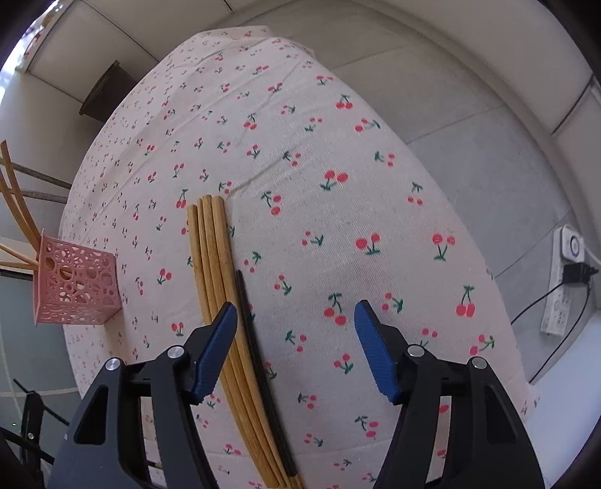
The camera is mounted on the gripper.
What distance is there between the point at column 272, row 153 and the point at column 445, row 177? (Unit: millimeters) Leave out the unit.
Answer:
355
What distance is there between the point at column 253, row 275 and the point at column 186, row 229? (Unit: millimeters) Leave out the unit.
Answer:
74
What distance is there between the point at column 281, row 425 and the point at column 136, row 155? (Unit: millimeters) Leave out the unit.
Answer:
316
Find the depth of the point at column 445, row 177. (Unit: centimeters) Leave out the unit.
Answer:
34.8
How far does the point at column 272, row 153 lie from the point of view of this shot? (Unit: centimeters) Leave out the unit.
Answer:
15.4
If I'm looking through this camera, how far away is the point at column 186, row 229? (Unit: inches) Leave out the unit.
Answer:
6.7
